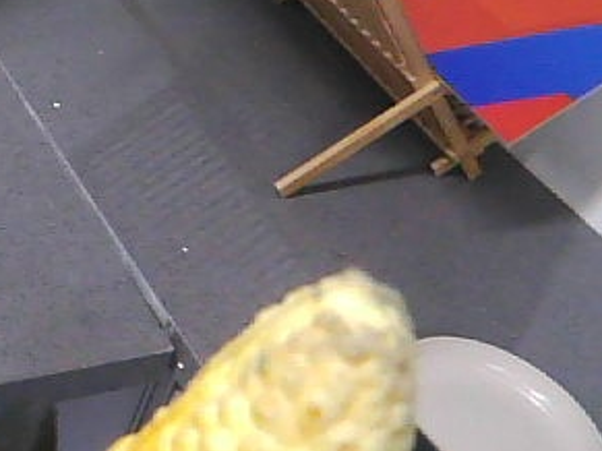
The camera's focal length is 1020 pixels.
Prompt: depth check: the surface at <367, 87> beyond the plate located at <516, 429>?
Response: Yes.

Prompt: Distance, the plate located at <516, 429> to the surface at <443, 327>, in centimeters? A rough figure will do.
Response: Around 13cm.

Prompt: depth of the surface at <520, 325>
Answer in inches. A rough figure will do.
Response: It's 41in away.

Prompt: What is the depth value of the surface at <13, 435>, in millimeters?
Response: Looks like 107mm.

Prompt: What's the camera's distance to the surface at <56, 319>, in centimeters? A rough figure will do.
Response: About 81cm from the camera.

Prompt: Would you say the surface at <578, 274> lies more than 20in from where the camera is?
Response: Yes.

